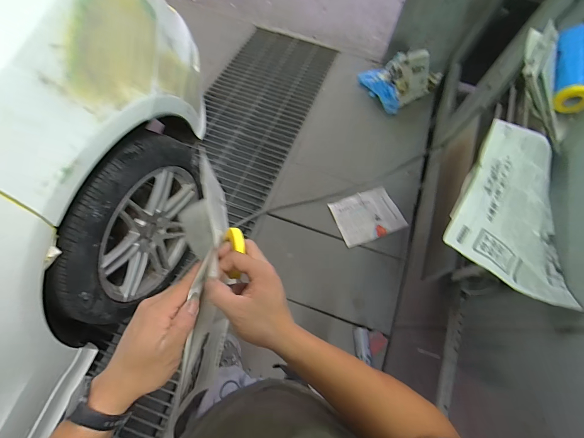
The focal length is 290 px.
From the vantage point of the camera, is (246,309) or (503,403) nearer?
(246,309)

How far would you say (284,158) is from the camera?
5.505 ft

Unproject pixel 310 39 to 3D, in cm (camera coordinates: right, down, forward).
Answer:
(13.8, -133.7, 215.7)

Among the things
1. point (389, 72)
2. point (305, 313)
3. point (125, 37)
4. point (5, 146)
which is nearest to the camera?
point (5, 146)

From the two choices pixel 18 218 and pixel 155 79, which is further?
pixel 155 79

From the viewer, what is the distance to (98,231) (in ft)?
2.72

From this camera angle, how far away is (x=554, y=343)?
54.5 centimetres

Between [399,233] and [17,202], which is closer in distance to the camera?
[17,202]

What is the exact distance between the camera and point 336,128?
69.28 inches

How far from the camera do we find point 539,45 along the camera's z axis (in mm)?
642

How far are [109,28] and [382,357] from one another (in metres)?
1.50

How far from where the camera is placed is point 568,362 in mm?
519

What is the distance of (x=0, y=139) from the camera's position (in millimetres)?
557

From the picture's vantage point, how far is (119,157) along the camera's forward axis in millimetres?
857

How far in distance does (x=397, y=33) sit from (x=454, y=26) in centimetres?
31.3

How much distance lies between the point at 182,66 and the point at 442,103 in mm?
1476

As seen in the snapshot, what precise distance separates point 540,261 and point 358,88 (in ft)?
5.23

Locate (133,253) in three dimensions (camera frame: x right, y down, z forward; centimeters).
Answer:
(-56.1, 12.2, 103.6)

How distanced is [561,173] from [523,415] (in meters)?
0.51

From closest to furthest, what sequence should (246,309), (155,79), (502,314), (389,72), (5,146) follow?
1. (246,309)
2. (5,146)
3. (502,314)
4. (155,79)
5. (389,72)

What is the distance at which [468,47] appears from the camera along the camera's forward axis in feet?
5.11

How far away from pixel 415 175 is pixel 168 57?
1299mm

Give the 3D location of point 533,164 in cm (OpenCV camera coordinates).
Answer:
(48.9, -10.9, 57.5)
